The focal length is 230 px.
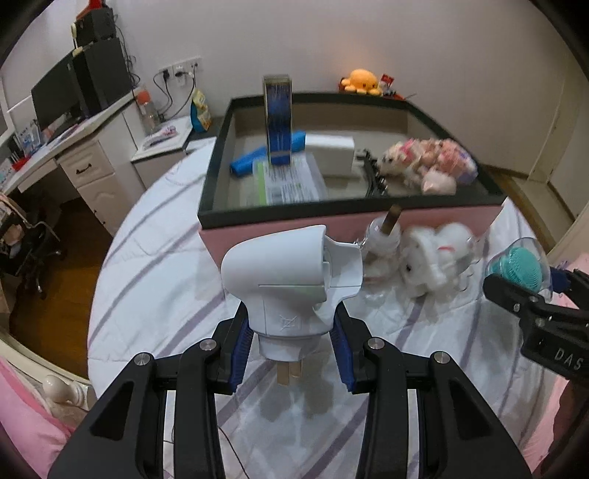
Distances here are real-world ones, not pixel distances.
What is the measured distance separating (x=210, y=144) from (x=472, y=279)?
1.178 ft

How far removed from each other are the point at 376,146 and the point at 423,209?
172 mm

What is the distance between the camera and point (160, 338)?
13.5 cm

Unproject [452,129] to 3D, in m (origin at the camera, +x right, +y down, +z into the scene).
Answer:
(1.238, -0.857, 1.230)

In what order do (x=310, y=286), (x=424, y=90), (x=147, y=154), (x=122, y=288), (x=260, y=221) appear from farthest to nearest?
(x=424, y=90) > (x=147, y=154) > (x=122, y=288) > (x=260, y=221) > (x=310, y=286)

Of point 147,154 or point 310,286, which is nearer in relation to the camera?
point 310,286

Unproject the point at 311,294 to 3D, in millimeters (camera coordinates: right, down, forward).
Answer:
(8, 19, 81)

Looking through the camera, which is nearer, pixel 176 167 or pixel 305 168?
pixel 305 168

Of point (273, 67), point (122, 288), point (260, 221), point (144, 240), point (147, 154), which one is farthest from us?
point (273, 67)

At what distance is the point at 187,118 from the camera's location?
1.019 meters

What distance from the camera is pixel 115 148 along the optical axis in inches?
28.15

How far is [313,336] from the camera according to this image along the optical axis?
0.096 meters

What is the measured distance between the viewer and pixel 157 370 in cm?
6.3

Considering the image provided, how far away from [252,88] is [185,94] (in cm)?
37.5

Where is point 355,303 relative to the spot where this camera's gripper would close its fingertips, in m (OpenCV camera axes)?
(0.047, 0.009, 0.022)

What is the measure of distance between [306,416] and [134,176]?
1.190 metres

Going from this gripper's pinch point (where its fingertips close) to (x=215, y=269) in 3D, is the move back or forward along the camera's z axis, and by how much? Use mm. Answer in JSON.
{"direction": "forward", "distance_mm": 41}

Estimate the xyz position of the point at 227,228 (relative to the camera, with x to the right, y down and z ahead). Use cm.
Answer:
(-3.9, -0.9, 13.9)

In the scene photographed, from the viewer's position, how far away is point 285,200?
0.544 ft

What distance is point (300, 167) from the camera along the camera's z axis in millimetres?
189

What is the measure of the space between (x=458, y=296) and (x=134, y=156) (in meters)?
1.245

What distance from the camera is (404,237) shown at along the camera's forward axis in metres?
0.152

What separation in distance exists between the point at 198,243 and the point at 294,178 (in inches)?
3.87

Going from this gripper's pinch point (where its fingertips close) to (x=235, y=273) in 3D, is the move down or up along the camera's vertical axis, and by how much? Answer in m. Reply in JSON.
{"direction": "up", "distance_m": 0.023}

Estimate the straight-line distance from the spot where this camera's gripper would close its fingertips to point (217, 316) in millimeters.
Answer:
56

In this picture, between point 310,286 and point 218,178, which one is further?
point 218,178

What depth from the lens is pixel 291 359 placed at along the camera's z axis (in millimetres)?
93
